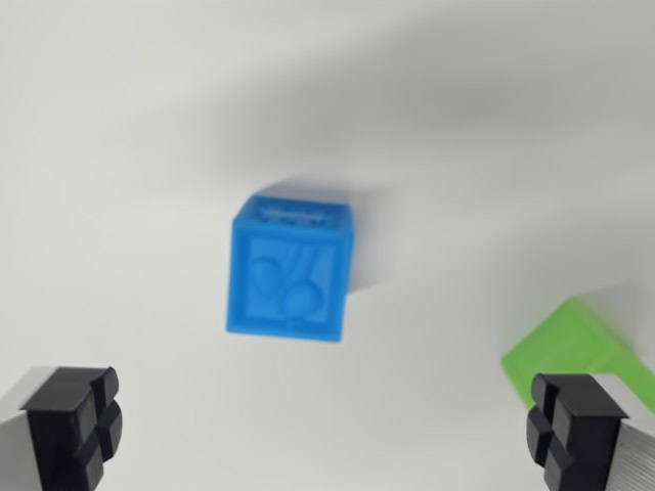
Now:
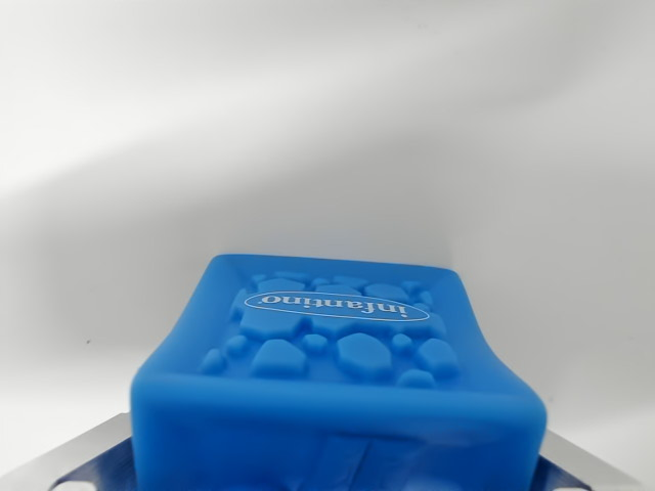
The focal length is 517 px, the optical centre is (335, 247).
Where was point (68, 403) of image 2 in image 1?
[180, 263]
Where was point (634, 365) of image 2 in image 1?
[428, 252]
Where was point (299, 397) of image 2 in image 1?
[281, 231]
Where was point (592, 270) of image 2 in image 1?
[407, 208]
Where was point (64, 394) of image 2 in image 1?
[179, 258]
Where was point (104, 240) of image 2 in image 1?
[203, 189]
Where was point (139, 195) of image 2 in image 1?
[219, 171]
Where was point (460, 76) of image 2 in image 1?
[349, 127]
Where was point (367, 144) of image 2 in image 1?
[313, 152]
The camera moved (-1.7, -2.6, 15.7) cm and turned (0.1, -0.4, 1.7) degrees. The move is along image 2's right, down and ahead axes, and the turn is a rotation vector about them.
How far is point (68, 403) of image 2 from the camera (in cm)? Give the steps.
Match in image 1: (180, 263)
Lens distortion: small
With the camera's turn undone = (180, 263) rotated by (-0.1, 0.4, -1.7) degrees = (184, 268)
Disparity in y = 268 - 403 = -135 px
Pixels from centre = 268 - 247 = 21 px
Depth = (focal length * move down - pixels from centre * move ahead) / disparity = (517 * (-2.6) - 21 * 15.7) / (-135) = (-1344.2 - 329.7) / (-135) = -1673.9 / (-135) = 12.4 cm
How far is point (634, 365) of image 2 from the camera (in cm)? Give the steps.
Match in image 1: (428, 252)
Lens distortion: small
With the camera's turn undone = (428, 252) rotated by (-0.1, 0.4, -1.7) degrees = (432, 250)
Disparity in x = 432 - 634 = -202 px
Pixels from centre = 432 - 335 = 97 px
Depth = (focal length * move right - pixels from centre * move ahead) / disparity = (517 * (-1.7) - 97 * 15.7) / (-202) = (-878.9 - 1522.9) / (-202) = -2401.8 / (-202) = 11.9 cm
